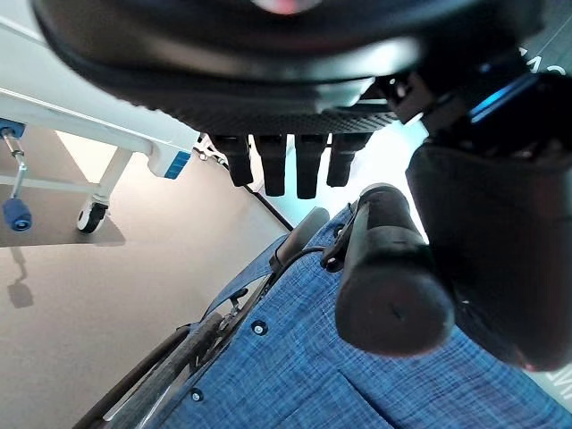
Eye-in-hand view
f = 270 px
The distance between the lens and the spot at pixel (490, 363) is 20 cm.
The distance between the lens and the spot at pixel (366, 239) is 8 cm.
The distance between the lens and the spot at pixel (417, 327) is 6 cm.
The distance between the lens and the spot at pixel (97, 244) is 89 cm.
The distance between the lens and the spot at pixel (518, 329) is 6 cm.
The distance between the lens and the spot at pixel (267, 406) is 28 cm.
